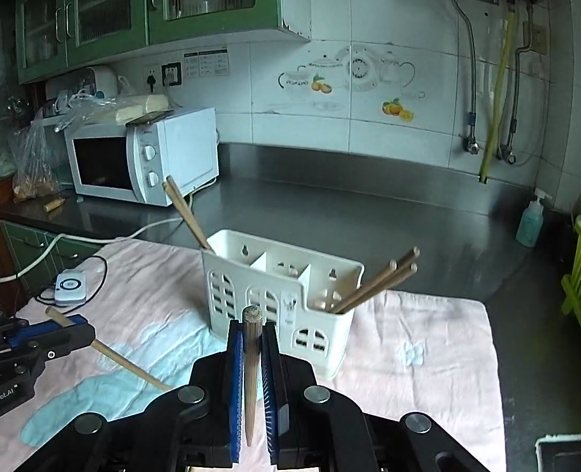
depth to point x=56, y=108 ... 40.2 inches
viewer distance to point x=268, y=51 ... 37.5 inches
point x=430, y=345 depth ... 17.6 inches
nearest pick (point x=303, y=465, point x=37, y=305) ... point x=303, y=465
